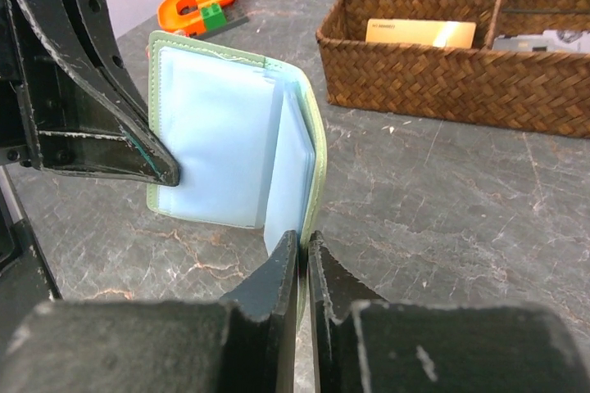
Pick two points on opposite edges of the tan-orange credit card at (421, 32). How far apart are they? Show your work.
Actual size ≈ 10.7 cm
Edge pixels: (367, 30), (473, 35)
Size in pixels = sqrt((473 - 367)^2 + (35 - 30)^2) = 106 px
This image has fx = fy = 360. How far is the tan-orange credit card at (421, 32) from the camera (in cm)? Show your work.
Depth = focal length * actual size / size in pixels = 360 * 10.7 / 106 = 36.3 cm
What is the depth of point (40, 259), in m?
0.352
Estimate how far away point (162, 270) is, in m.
0.313
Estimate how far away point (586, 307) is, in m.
0.228
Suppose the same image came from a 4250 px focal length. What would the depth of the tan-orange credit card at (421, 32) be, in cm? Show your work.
Depth = focal length * actual size / size in pixels = 4250 * 10.7 / 106 = 429.0 cm
